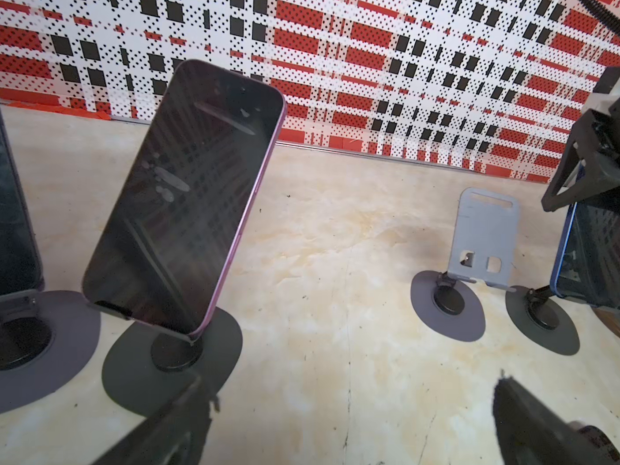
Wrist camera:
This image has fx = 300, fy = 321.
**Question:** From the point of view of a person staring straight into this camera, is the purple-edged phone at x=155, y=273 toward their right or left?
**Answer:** right

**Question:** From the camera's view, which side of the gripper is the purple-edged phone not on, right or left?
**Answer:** right

